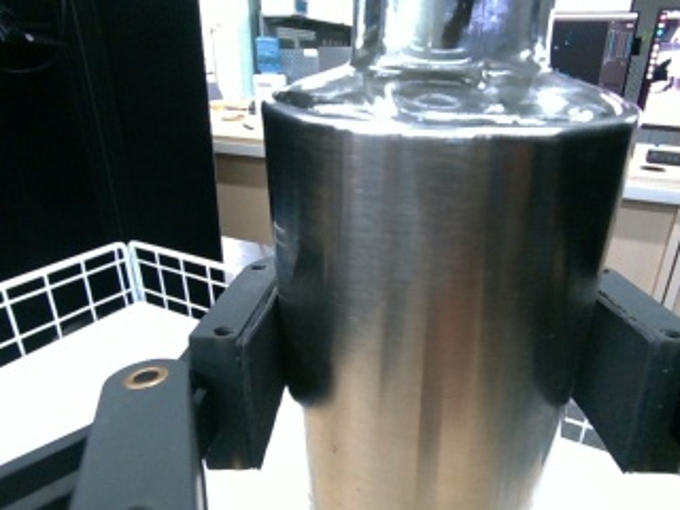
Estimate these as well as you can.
How far back from the lens is the spot at pixel <460, 481>? A rough figure will do. Reply in plain English.

The spot at pixel <460, 481> is at a depth of 3 in.

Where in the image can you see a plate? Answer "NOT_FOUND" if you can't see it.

NOT_FOUND

